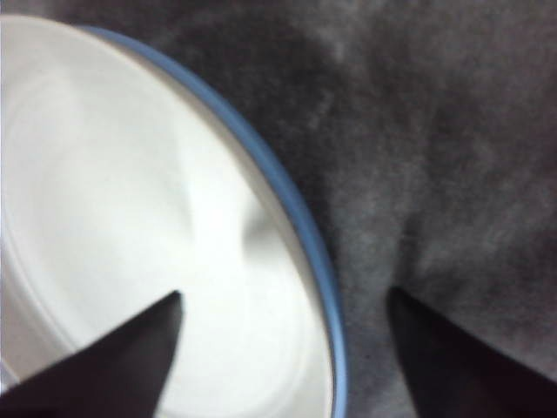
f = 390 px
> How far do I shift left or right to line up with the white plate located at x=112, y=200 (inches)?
left: 2.9 inches
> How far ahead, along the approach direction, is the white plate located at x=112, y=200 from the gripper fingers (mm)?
54 millimeters
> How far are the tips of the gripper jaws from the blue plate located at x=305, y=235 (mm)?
33 millimeters
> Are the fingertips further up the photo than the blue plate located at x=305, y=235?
no
